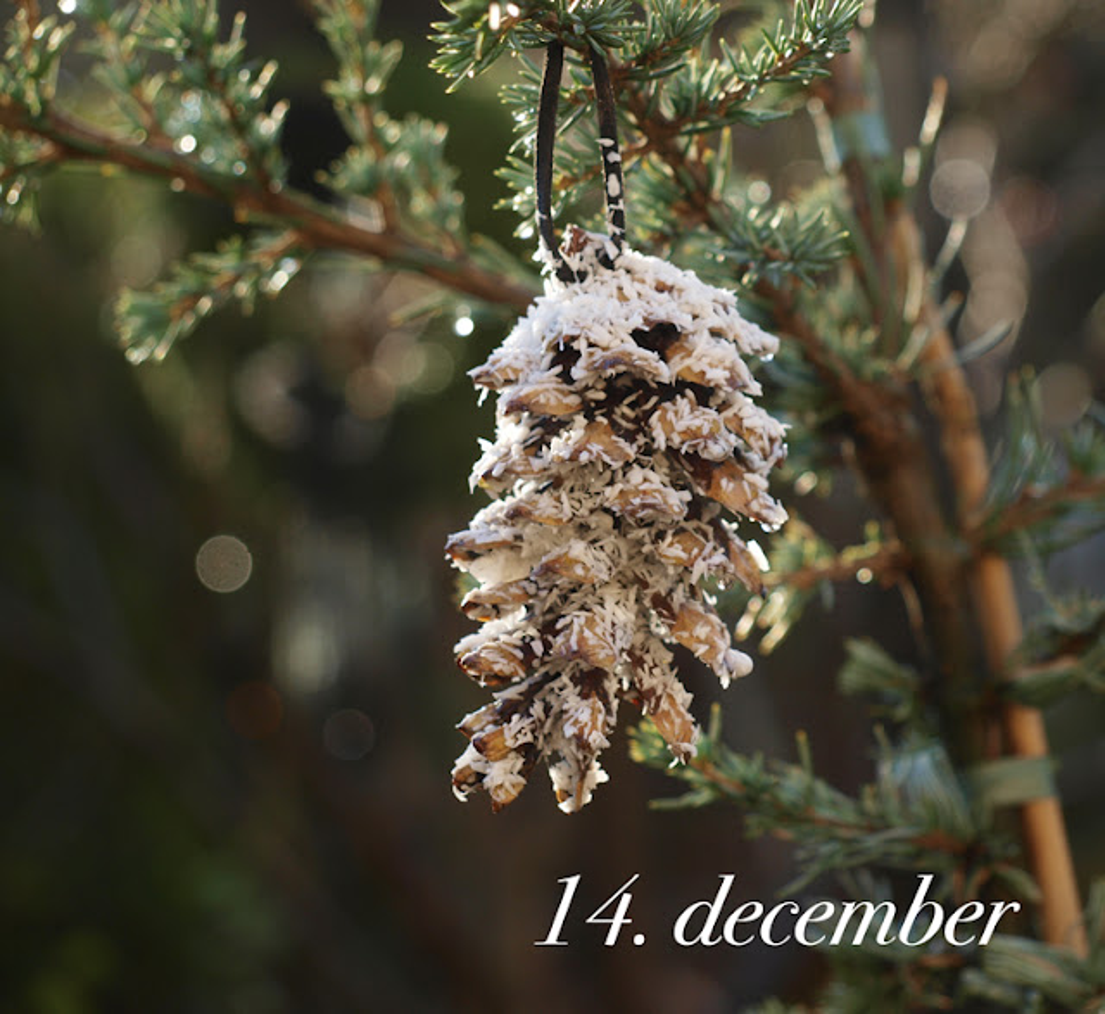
* **the looped hanging string span:** 4.8 cm.
* **the hanging pine cone grip opening:** 5.9 cm.
* **the hanging pine cone real-world length:** 11.0 cm.
* **Euclidean distance the hanging pine cone at <608, 515> to the looped hanging string at <605, 154>:** 7.4 cm.
